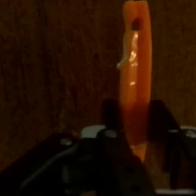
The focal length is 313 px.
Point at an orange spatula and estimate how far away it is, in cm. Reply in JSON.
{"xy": [135, 70], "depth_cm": 15.6}
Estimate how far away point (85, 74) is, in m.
0.186
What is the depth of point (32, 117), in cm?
18.4
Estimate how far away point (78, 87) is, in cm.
18.6
